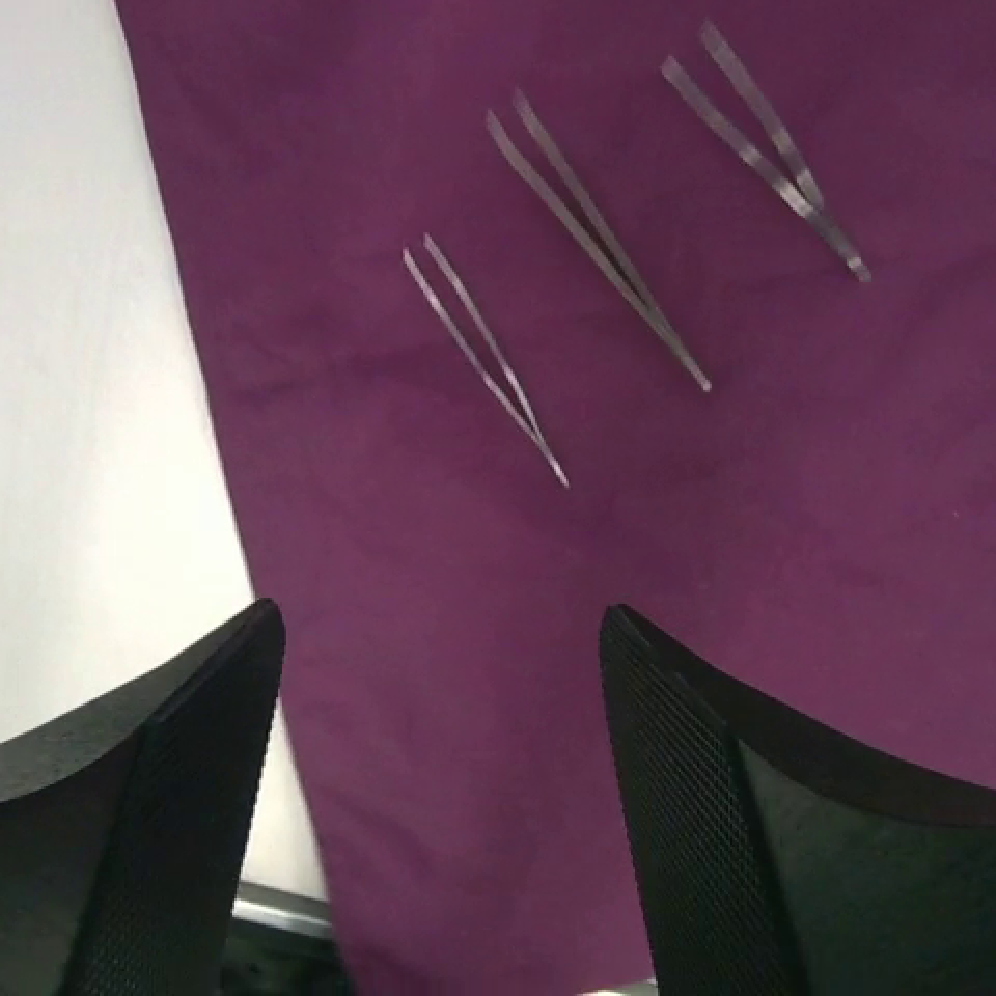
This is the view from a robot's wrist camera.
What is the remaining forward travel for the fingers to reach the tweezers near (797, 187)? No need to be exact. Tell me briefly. About 18 centimeters along the axis.
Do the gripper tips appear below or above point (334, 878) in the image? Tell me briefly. In the image, the gripper tips are above point (334, 878).
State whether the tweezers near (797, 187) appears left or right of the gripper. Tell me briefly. Right, I think.
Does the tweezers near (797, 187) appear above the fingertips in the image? Yes.
